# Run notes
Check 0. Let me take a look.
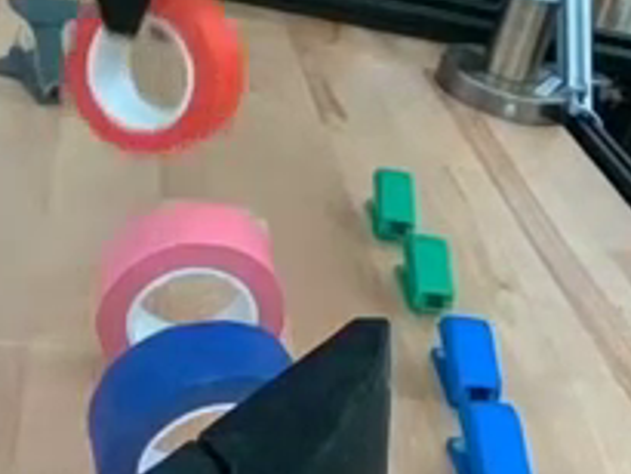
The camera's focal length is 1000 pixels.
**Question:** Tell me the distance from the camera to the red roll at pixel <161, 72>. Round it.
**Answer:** Somewhere near 0.40 m.

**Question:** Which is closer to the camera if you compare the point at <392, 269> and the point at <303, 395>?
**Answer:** The point at <303, 395> sits closer.

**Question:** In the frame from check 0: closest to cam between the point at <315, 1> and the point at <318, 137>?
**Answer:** The point at <318, 137> is in front.

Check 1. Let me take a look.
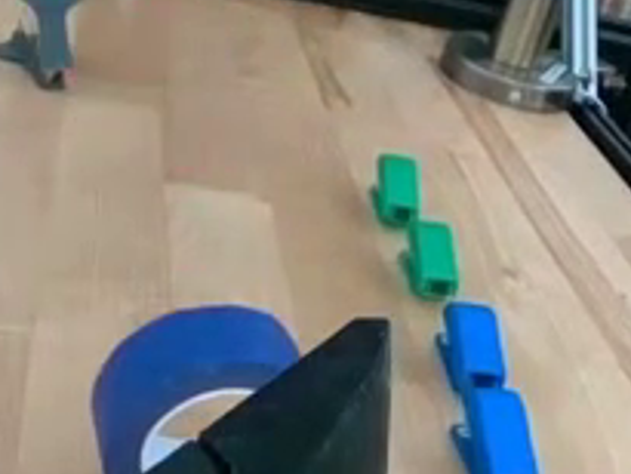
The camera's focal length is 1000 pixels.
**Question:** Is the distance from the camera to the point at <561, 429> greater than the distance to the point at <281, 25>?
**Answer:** no

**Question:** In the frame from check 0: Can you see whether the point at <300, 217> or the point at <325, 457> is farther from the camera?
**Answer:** the point at <300, 217>

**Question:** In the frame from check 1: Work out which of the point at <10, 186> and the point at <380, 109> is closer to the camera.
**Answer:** The point at <10, 186> is closer.

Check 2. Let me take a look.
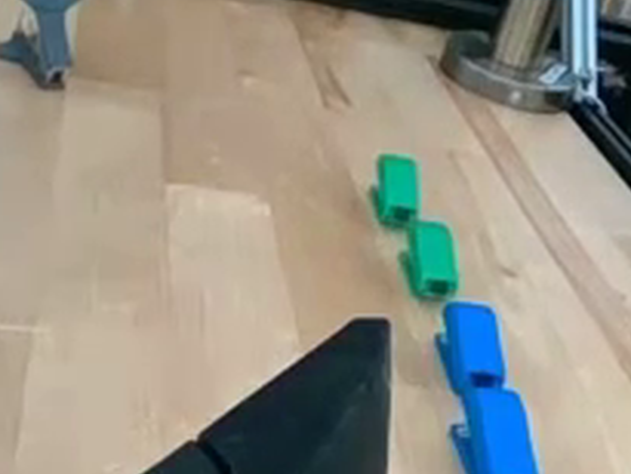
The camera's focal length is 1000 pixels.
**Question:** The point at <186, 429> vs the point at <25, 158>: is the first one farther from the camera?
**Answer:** no

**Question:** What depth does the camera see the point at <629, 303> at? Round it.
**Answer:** Roughly 0.49 m.

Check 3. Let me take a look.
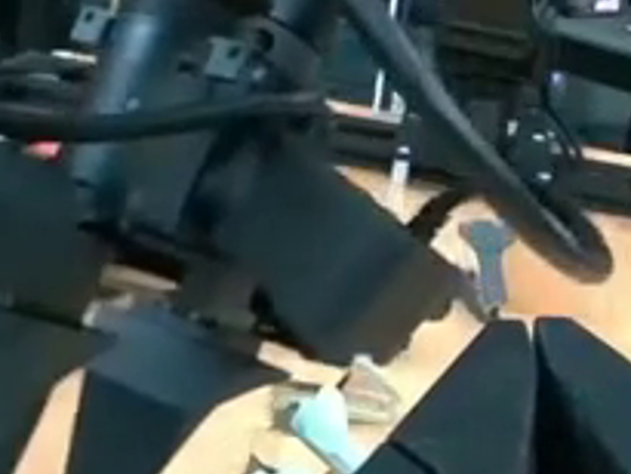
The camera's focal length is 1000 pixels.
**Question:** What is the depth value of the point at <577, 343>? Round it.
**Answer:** It's 0.09 m away.

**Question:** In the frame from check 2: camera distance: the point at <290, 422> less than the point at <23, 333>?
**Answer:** yes

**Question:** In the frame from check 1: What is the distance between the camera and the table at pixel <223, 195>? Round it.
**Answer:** Looks like 0.48 m.

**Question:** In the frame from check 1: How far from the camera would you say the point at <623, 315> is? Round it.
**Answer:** The depth is 0.48 m.

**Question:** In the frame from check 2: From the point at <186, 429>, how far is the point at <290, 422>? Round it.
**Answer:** Estimated: 0.27 m.

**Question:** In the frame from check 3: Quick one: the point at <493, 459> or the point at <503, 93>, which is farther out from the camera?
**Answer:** It would be the point at <503, 93>.

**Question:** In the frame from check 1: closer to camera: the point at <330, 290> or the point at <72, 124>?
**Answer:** That's the point at <330, 290>.

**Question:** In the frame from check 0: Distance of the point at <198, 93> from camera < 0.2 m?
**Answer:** no

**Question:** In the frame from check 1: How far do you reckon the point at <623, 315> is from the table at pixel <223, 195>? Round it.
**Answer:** approx 0.20 m

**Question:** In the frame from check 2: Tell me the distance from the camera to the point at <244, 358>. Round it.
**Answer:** Its depth is about 0.38 m.

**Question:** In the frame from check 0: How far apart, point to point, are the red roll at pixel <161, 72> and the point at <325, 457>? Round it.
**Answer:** 0.34 m or so.

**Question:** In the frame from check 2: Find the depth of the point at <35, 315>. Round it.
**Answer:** About 0.38 m from the camera.

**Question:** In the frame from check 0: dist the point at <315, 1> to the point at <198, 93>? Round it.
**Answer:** My estimate is 0.41 m.

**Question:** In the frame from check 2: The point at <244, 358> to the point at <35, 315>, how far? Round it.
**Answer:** About 0.08 m.

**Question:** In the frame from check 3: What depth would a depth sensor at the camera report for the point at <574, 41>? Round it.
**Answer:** It's roughly 1.20 m from the lens.

